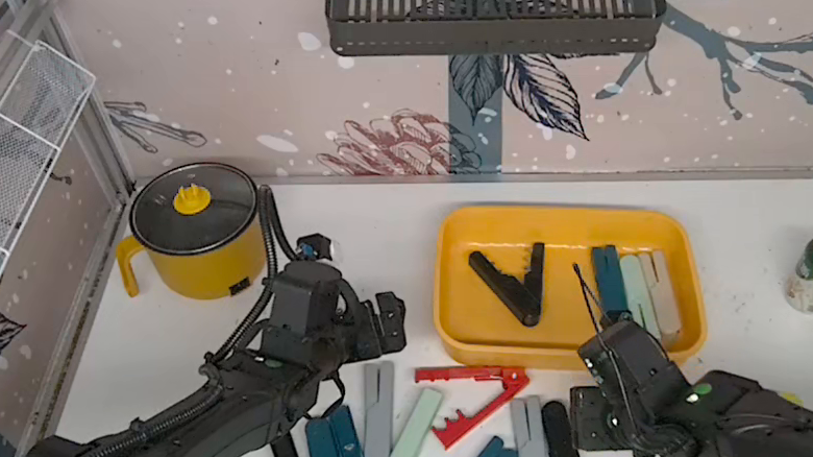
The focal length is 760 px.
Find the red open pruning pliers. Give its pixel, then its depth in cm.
(454, 430), 94.2 cm
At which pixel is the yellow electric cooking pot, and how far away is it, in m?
(197, 224), 1.015 m
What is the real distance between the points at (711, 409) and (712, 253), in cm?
52.7
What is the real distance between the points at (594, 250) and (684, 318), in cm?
17.0
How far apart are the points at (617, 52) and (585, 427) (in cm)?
57.8
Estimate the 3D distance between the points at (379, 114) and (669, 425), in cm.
71.3
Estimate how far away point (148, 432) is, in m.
0.505
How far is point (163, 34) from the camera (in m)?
1.078
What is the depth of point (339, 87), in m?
1.146
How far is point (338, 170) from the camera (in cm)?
127.0
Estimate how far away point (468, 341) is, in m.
0.965
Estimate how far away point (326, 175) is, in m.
1.272
